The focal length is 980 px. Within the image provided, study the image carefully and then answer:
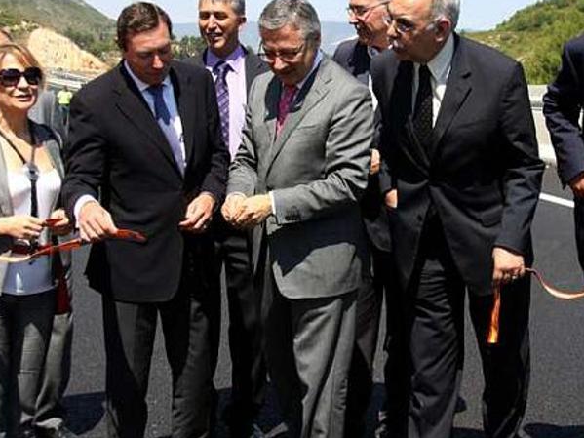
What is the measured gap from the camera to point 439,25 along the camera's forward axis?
4030 millimetres

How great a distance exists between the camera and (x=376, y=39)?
5.19m

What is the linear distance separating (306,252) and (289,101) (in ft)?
2.08

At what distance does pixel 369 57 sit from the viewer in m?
5.27

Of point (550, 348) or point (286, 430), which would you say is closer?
point (286, 430)

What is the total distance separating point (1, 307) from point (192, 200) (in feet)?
3.04

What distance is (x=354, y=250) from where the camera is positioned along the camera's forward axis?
4154 millimetres

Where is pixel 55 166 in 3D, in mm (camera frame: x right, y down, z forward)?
(-1012, -225, 4152)

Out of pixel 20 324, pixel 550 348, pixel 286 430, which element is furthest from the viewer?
pixel 550 348

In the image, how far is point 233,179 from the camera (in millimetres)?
4263

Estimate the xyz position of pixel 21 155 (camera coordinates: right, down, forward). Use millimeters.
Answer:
(-1123, -264, 4040)

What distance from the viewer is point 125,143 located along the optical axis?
162 inches

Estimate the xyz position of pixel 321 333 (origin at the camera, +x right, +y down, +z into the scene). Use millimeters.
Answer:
(122, 478, 4113)

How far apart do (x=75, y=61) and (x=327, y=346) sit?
5838cm

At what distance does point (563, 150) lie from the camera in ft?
15.0

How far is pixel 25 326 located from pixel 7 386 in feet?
0.84

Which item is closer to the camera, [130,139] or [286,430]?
[130,139]

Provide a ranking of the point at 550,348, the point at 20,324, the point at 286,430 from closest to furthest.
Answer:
the point at 20,324
the point at 286,430
the point at 550,348

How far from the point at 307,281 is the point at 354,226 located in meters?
0.32

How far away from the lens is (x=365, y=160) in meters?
4.02

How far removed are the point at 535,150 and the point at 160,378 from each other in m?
2.80

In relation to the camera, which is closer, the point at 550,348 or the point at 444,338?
the point at 444,338

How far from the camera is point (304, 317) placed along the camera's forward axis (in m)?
4.13
